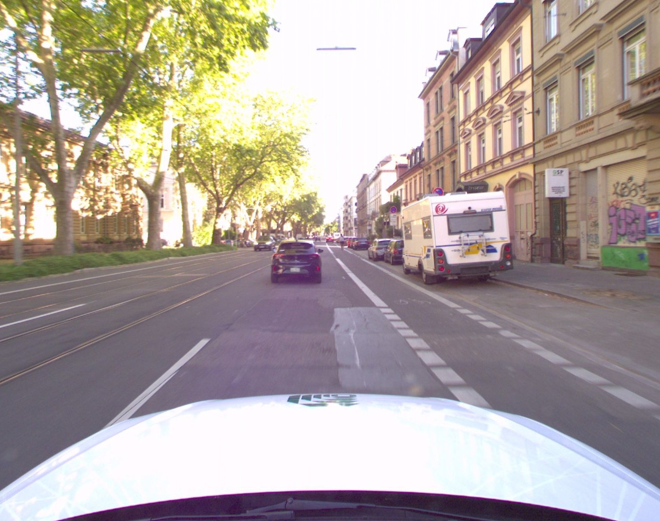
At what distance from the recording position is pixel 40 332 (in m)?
6.80

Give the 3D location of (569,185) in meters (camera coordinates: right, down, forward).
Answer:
(9.10, -2.85, 16.27)

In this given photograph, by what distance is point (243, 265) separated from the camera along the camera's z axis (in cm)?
2253

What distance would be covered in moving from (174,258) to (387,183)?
45.2 metres

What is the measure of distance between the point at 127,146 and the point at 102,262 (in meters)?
9.76

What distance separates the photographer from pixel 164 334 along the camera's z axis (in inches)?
262

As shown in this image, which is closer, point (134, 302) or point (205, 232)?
point (134, 302)

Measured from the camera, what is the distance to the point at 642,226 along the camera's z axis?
13337mm

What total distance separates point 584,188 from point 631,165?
2343mm

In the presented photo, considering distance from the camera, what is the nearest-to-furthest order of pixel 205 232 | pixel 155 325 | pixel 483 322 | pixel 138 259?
pixel 155 325, pixel 483 322, pixel 138 259, pixel 205 232

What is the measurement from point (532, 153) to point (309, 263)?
41.6 feet

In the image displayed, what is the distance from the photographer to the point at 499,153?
2381 centimetres

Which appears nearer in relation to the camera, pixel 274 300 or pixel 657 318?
pixel 657 318

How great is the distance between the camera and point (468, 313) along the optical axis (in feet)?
28.9

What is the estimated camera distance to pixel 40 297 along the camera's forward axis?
11.1 meters

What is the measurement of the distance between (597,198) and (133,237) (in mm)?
46057

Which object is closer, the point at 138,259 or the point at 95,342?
the point at 95,342

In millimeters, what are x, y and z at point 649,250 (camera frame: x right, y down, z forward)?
(9369, -326, 12731)

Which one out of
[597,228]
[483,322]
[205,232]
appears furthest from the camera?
[205,232]

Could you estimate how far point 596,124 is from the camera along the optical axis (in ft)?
48.2

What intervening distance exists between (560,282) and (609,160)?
529 centimetres

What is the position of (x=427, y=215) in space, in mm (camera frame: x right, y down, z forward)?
(2942, -1379, 12904)

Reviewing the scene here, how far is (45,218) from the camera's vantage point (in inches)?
1339
